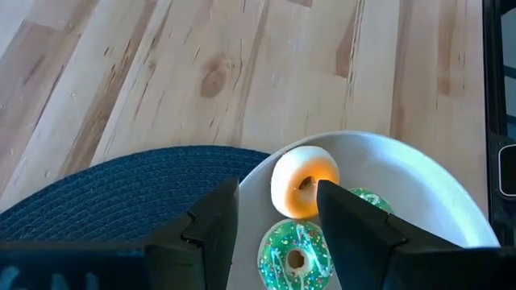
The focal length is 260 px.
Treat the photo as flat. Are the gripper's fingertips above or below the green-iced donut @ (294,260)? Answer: above
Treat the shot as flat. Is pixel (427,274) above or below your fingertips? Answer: below
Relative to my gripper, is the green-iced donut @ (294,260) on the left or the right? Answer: right
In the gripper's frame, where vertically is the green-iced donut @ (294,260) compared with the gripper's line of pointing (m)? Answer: down 0.071m
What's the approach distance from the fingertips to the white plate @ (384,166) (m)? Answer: 0.087m
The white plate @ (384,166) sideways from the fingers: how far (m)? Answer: right 0.085m
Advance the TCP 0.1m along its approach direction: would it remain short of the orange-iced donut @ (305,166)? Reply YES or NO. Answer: NO
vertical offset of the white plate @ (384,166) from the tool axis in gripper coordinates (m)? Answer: down 0.026m
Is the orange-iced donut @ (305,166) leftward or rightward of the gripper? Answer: right
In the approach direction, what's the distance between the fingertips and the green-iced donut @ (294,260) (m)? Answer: 0.036m
